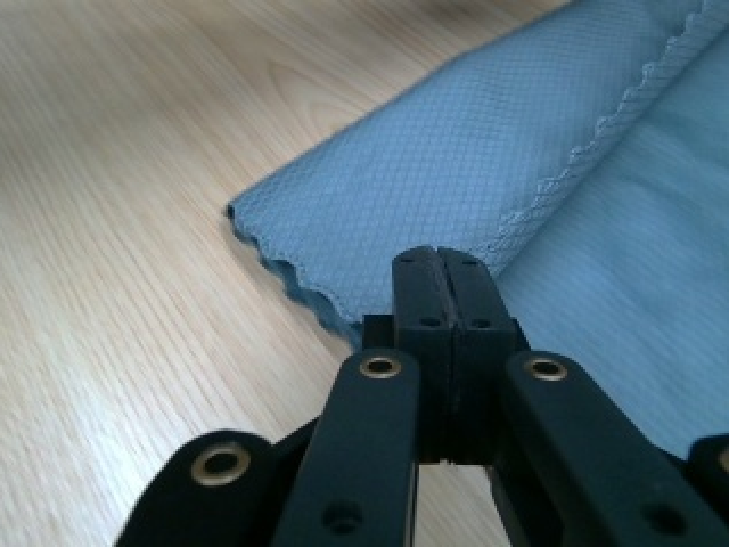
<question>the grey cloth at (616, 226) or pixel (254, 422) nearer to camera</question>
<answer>Pixel (254, 422).</answer>
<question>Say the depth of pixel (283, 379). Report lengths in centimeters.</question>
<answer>Around 12.1cm.</answer>
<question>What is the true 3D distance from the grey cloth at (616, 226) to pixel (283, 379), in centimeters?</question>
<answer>That's roughly 10.2cm.</answer>
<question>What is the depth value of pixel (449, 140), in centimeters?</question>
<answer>13.3cm or so.</answer>
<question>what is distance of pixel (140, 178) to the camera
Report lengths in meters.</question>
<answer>0.162m.</answer>
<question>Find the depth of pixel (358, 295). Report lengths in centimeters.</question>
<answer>It's roughly 10.7cm from the lens.</answer>
